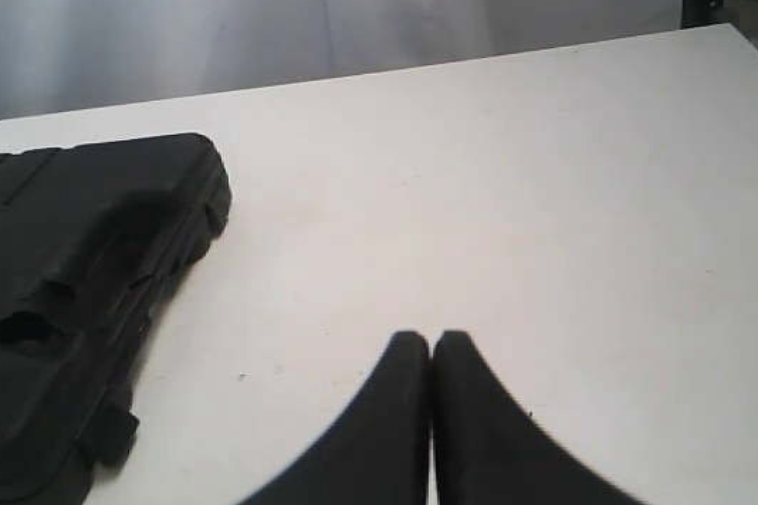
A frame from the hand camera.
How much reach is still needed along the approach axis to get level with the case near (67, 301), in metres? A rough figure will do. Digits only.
0.24
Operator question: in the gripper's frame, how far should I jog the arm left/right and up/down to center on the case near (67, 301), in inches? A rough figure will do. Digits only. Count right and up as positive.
(-7, -4)
